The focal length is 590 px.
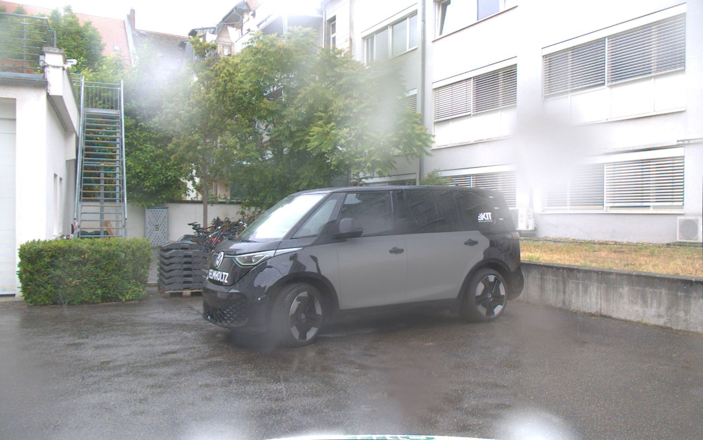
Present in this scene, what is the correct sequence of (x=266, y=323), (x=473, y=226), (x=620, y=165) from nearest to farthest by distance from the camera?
(x=266, y=323)
(x=473, y=226)
(x=620, y=165)

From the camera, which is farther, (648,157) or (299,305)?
(648,157)

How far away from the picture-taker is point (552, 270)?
9623 millimetres

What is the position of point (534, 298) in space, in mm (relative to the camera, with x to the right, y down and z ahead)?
(2982, 1314, 9928)

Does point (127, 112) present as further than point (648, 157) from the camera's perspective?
Yes

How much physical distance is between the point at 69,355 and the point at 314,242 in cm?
520

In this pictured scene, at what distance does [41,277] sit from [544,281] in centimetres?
824

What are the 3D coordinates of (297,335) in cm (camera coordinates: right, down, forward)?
(-70, 132, 693)

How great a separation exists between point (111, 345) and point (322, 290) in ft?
15.7

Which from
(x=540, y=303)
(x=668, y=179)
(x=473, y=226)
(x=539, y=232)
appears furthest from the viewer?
(x=539, y=232)

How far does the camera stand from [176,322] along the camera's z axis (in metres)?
8.64

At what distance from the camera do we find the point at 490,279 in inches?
334

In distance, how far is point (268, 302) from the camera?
7217mm

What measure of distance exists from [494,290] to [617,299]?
5.95 ft

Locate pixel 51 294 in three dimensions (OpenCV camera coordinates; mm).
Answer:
(-4998, 1217, 9647)

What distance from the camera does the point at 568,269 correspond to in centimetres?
935

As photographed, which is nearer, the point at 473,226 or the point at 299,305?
the point at 299,305

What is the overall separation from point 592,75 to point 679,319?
939 centimetres

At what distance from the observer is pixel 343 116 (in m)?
18.8

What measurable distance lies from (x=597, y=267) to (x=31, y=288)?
29.2 feet

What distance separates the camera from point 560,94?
16579 mm

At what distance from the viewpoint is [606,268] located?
885 cm

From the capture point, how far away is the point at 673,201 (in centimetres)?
1362
